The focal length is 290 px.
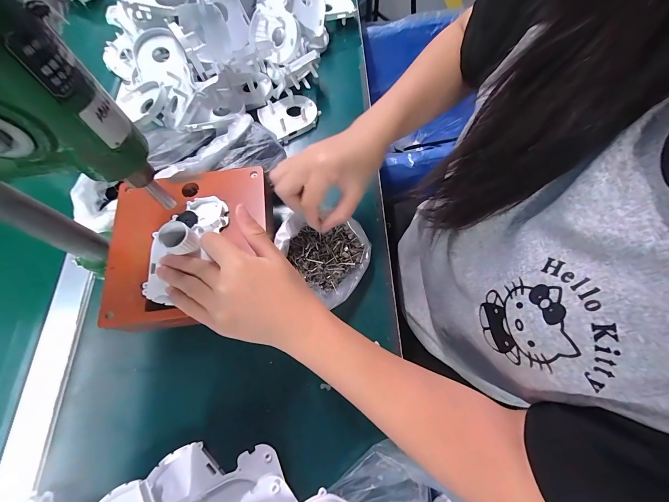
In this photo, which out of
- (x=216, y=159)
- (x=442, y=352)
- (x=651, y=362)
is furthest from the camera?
(x=442, y=352)

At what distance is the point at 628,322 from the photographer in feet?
0.518

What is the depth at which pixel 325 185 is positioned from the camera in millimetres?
255

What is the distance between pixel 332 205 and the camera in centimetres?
27.2

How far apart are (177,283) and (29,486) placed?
22.7 cm

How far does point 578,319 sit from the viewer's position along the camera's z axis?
178 millimetres

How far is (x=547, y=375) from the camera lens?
0.645 ft

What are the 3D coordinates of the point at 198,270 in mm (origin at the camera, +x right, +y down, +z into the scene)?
(-117, 17, 246)

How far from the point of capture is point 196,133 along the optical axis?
0.376 metres

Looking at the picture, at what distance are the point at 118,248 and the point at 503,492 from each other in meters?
0.369

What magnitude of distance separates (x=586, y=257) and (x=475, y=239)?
9.6 cm

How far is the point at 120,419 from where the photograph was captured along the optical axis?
286 millimetres

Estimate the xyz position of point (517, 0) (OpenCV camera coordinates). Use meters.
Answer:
(0.168, -0.229, 0.262)

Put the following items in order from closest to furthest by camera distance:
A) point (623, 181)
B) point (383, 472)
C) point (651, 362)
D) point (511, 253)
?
point (651, 362) → point (623, 181) → point (511, 253) → point (383, 472)

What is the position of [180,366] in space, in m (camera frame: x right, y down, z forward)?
(-0.166, 0.124, 0.308)

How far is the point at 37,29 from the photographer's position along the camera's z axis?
0.124 m

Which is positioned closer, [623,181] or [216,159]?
[623,181]

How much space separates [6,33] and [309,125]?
0.322 metres

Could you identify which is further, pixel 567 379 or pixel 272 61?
pixel 272 61

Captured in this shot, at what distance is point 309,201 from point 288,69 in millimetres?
221

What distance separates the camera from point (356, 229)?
32.9cm

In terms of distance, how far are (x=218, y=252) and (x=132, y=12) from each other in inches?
16.53

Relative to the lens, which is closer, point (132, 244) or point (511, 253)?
point (511, 253)
